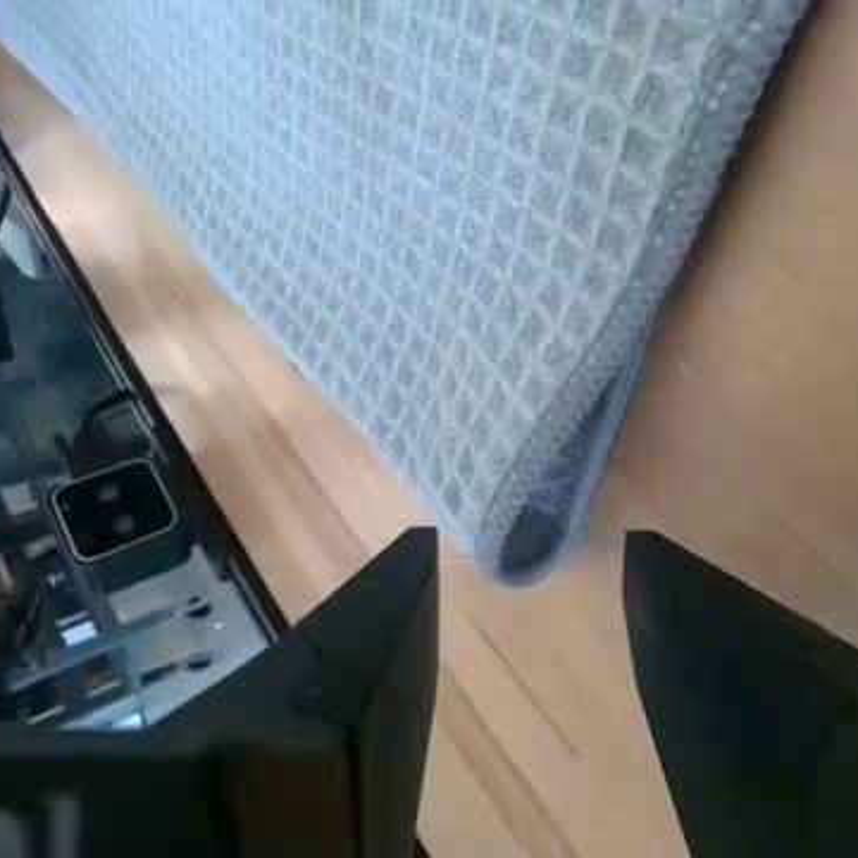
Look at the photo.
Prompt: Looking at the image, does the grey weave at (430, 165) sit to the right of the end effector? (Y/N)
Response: N.

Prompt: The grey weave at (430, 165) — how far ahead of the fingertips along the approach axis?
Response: 2.2 in.

